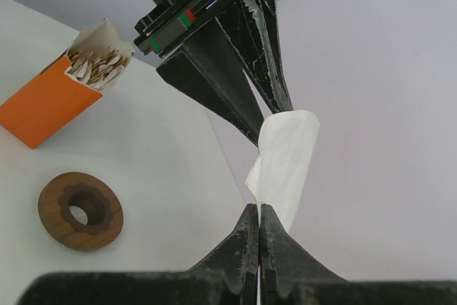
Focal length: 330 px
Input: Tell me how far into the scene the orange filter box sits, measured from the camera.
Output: roughly 35.2 cm
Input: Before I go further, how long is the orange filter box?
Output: roughly 18.2 cm
